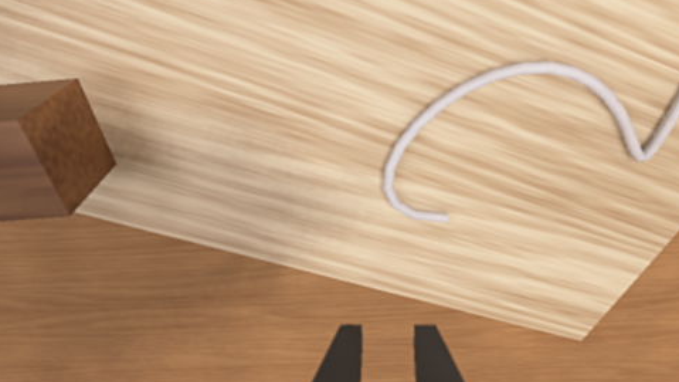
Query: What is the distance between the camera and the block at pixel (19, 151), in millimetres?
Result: I'd say 149 millimetres.
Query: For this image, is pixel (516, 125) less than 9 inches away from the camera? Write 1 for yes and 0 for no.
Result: 1
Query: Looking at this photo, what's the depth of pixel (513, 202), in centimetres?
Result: About 18.6 centimetres from the camera.
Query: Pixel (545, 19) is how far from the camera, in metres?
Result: About 0.148 metres.
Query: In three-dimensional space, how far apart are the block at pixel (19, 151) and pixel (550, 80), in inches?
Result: About 6.6 inches, straight-line.
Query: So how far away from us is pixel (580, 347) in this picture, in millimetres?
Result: It's roughly 230 millimetres from the lens.
